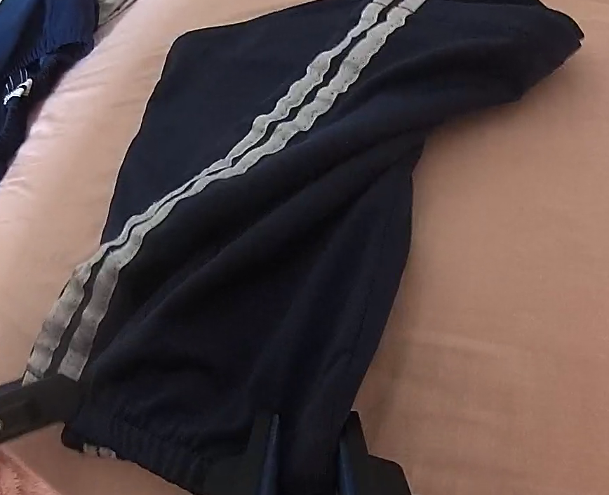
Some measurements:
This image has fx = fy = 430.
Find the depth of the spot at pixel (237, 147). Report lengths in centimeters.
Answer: Close to 19.2 cm.
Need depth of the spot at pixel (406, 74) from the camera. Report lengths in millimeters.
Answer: I'd say 165 mm.
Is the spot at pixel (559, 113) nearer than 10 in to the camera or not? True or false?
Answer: true
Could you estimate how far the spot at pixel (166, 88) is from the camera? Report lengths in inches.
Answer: Close to 10.1 in.
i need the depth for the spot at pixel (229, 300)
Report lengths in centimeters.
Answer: Looks like 15.5 cm.
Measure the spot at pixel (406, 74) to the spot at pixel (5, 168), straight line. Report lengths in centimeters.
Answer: 38.7 cm
